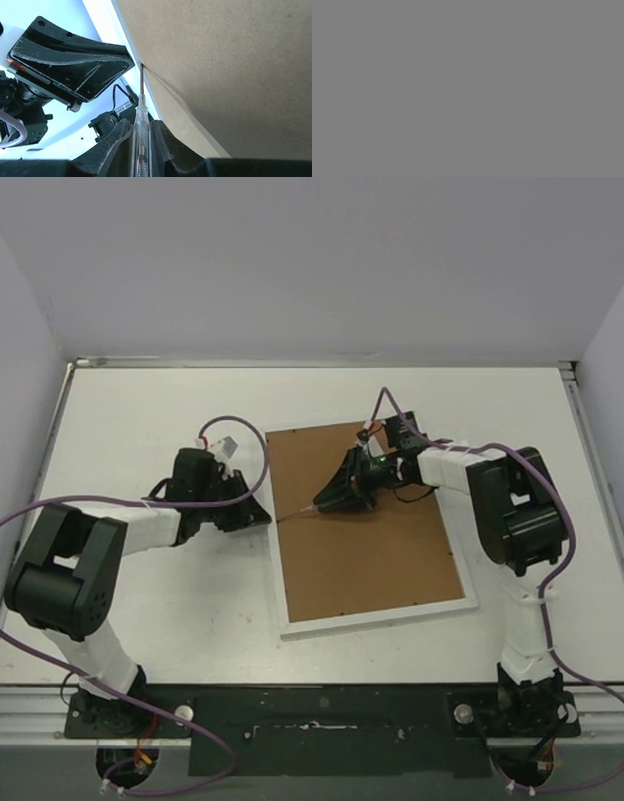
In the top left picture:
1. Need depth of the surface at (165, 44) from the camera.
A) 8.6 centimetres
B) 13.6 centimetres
B)
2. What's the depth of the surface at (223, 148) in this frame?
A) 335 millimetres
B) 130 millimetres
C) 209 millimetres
B)
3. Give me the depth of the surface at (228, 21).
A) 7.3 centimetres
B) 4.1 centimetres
A)
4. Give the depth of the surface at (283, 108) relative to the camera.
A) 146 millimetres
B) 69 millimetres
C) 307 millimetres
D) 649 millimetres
B)
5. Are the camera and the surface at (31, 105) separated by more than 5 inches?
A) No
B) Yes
B)
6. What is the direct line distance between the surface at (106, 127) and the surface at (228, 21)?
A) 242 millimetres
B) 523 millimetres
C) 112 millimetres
B)
